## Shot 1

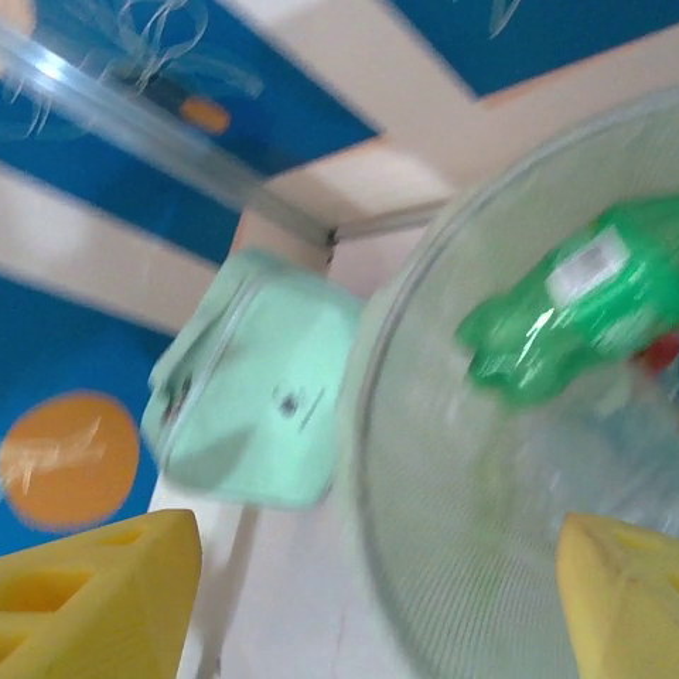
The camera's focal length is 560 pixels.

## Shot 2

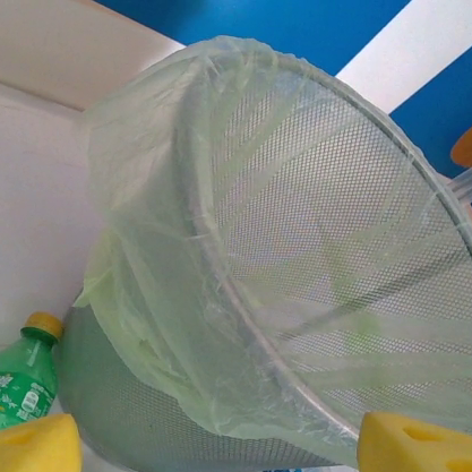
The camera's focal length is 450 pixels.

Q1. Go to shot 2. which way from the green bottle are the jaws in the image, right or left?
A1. Right.

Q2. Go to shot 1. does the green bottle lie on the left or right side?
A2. Right.

